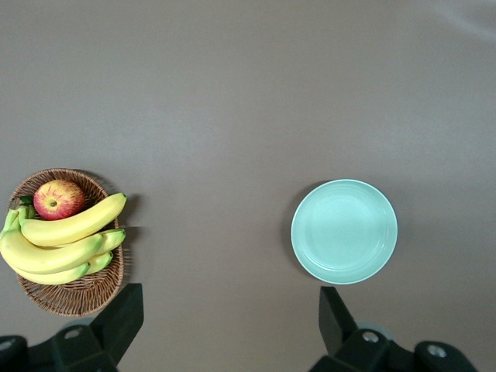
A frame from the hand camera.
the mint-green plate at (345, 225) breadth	195 mm.
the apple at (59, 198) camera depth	500 mm.
